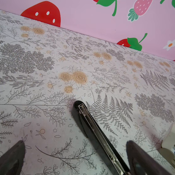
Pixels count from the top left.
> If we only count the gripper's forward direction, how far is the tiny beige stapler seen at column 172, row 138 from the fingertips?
About 0.073 metres.
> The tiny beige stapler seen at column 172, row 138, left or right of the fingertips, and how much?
Right by 0.187 metres.
